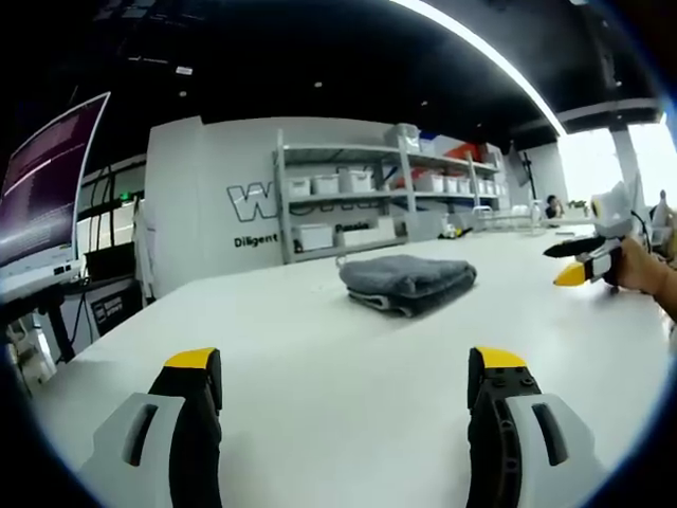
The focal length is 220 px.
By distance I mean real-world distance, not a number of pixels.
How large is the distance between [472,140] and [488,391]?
5634 mm

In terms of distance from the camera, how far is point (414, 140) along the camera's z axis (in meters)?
2.743

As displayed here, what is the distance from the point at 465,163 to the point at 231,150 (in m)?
3.522

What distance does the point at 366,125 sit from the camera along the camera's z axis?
10.263ft

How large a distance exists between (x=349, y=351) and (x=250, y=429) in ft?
0.415

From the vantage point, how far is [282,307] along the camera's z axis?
38.8 cm

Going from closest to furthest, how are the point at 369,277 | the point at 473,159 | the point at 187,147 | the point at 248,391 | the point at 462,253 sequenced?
the point at 248,391, the point at 369,277, the point at 462,253, the point at 187,147, the point at 473,159

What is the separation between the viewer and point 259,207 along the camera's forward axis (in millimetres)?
2547

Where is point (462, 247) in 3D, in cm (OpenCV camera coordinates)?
(48.7, -2.4, 82.6)

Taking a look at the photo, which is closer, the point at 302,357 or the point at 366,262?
the point at 302,357

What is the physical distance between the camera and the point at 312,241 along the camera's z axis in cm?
242.3

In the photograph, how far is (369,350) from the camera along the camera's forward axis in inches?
8.17

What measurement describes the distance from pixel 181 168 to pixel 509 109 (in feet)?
18.083

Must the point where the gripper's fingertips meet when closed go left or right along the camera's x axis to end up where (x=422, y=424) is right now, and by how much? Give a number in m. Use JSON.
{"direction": "right", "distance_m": 0.050}

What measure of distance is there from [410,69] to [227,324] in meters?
3.147

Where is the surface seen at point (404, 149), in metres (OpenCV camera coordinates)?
(0.770, -1.298, 2.547)

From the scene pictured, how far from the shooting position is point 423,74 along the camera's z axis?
2.123 m

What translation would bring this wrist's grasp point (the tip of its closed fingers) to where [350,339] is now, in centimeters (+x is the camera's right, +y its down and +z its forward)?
(1.1, 4.6, 11.5)

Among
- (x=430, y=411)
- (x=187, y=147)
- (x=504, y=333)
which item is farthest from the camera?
(x=187, y=147)

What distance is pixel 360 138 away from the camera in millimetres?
3066

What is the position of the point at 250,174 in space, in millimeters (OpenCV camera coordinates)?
(-1147, -972, 2485)

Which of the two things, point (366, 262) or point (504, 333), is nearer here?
point (504, 333)

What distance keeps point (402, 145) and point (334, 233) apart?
1440 mm

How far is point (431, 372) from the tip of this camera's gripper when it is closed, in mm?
91

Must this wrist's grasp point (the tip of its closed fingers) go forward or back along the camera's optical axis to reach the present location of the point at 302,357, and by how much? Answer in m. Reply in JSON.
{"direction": "forward", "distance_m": 0.085}

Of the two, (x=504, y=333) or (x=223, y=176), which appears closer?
(x=504, y=333)

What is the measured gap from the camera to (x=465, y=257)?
1.979ft
